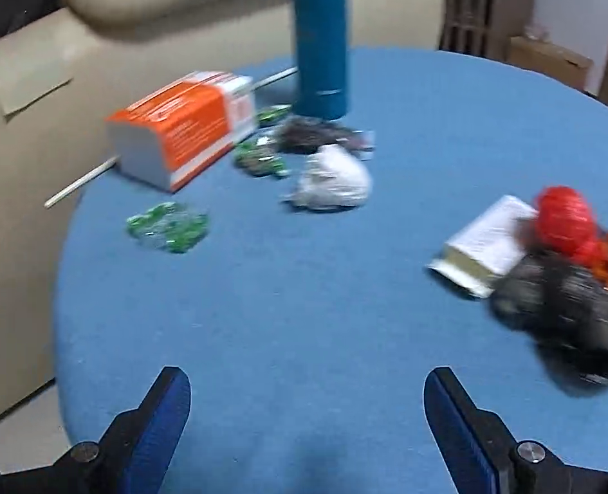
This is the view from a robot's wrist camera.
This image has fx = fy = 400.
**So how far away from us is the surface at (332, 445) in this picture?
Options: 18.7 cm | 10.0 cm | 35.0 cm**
18.7 cm

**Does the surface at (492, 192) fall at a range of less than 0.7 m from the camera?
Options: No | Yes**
Yes

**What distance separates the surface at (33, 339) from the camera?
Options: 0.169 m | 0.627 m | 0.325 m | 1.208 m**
0.627 m

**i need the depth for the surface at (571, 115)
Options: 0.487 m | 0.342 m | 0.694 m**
0.487 m

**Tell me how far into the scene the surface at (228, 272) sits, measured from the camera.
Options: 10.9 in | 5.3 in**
10.9 in

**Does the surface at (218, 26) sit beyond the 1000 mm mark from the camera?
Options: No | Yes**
No

